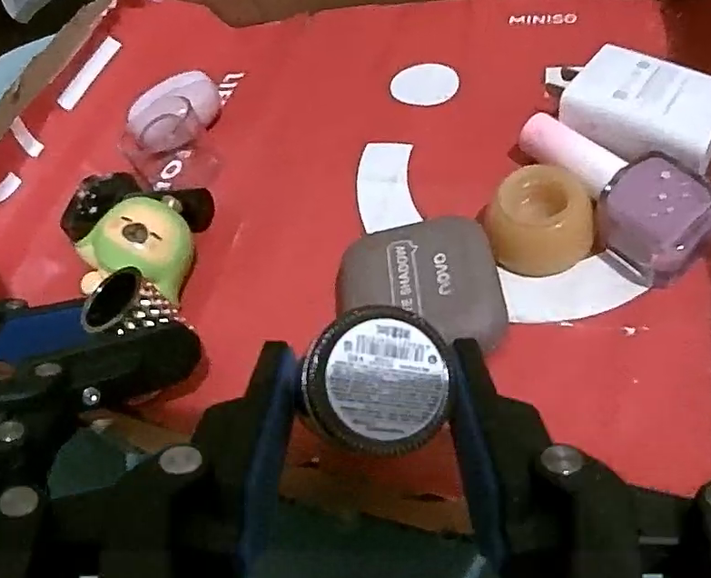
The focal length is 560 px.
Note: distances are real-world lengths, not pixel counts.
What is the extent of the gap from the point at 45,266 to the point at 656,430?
0.871 ft

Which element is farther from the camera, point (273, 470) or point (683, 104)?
point (683, 104)

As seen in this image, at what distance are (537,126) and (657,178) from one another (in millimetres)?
50

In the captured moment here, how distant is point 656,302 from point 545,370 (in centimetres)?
4.2

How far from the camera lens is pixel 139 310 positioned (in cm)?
15.6

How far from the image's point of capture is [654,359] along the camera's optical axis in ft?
0.48

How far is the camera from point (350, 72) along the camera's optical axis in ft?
0.88

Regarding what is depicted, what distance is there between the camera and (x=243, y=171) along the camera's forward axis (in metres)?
0.25

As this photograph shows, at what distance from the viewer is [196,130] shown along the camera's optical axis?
0.875 ft

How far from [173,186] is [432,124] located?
0.415ft

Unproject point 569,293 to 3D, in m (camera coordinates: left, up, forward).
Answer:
(-0.068, -0.003, 0.167)

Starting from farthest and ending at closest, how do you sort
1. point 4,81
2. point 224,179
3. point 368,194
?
point 4,81, point 224,179, point 368,194

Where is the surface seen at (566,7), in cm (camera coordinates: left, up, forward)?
(-11.1, 14.4, 24.8)

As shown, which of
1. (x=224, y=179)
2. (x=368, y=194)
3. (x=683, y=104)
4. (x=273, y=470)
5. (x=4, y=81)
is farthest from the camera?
(x=4, y=81)

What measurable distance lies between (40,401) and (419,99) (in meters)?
0.20

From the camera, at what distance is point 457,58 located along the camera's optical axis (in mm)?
252

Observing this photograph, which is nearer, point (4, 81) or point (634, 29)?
point (634, 29)

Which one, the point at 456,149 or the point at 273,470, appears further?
the point at 456,149

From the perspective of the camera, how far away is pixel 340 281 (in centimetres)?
17.7

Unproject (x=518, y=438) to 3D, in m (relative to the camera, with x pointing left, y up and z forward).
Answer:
(-0.028, -0.026, 0.090)

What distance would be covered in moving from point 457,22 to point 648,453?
23.2 centimetres

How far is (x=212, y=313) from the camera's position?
20.5cm

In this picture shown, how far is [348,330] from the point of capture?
11.5 centimetres
